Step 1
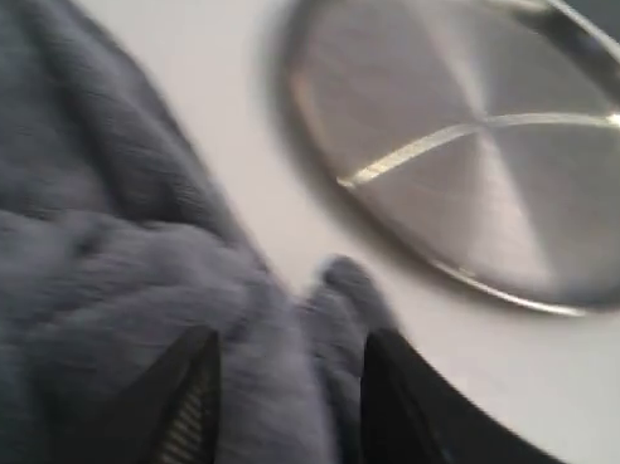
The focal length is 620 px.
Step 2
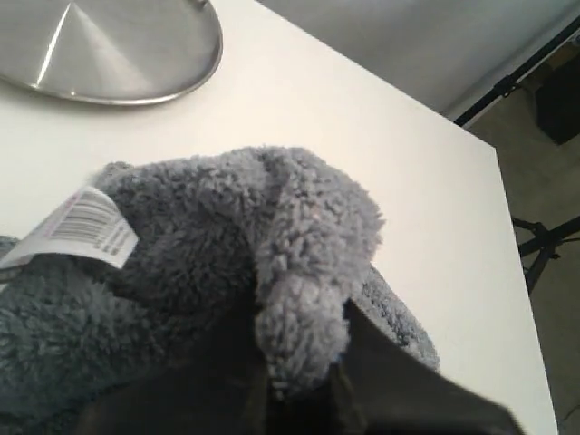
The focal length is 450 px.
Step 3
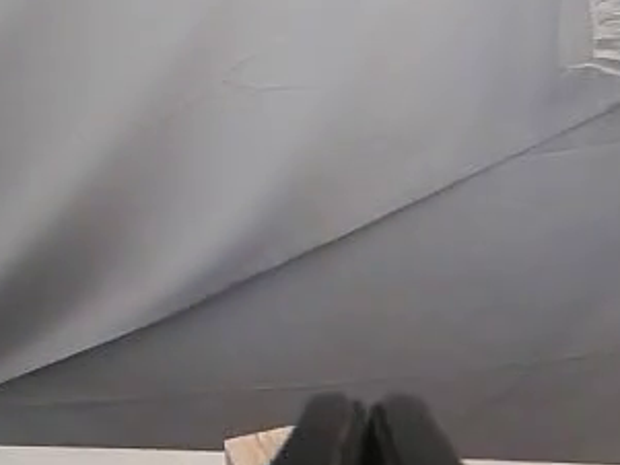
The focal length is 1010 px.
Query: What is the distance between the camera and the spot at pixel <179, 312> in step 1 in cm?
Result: 16.7 centimetres
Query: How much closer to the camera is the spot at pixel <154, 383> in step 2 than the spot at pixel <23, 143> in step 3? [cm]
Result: 116.4 centimetres
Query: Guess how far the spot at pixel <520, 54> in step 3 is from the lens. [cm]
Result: 106.2 centimetres
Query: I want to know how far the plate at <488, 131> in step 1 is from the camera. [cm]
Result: 38.7 centimetres
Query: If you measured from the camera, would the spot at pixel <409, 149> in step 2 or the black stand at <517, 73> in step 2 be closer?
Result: The spot at pixel <409, 149> in step 2
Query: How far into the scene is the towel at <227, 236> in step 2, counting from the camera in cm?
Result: 11.7 centimetres
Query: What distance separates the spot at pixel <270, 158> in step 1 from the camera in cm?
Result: 33.0 centimetres
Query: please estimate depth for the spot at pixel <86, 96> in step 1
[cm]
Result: 28.6 centimetres
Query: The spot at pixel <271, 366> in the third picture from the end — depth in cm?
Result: 15.9 centimetres
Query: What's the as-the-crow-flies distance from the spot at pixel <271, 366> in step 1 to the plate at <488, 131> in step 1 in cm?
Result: 27.5 centimetres
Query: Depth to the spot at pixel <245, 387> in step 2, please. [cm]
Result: 6.4 centimetres
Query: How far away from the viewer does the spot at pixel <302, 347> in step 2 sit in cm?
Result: 7.4 centimetres
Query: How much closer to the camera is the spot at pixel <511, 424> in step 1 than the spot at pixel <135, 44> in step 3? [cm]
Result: 86.5 centimetres
